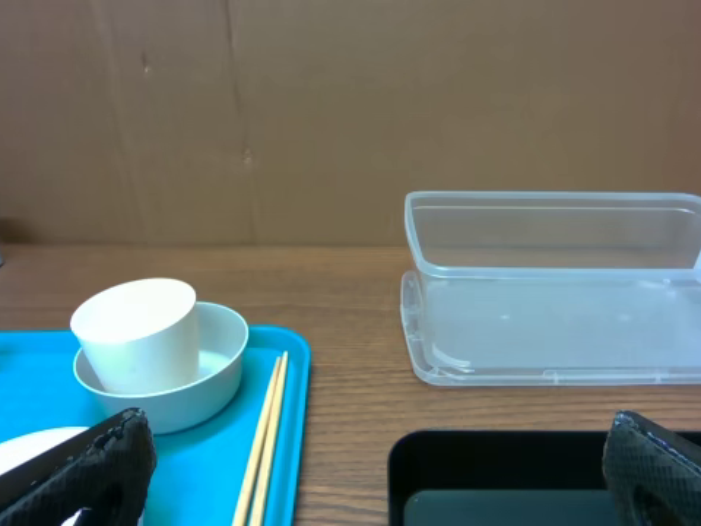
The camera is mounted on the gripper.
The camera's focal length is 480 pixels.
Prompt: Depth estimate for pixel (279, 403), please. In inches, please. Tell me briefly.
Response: Seen from the camera, pixel (279, 403) lies at a depth of 14.2 in.

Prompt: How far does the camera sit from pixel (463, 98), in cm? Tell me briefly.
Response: In this image, the depth of pixel (463, 98) is roughly 55.2 cm.

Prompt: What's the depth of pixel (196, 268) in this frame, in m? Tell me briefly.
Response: The distance from the camera to pixel (196, 268) is 0.591 m.

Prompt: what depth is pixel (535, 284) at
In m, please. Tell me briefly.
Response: The distance between the lens and pixel (535, 284) is 0.339 m.

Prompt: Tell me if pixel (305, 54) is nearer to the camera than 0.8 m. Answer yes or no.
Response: yes

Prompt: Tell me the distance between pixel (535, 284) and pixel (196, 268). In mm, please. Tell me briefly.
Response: Straight-line distance, pixel (535, 284) to pixel (196, 268): 409 mm.

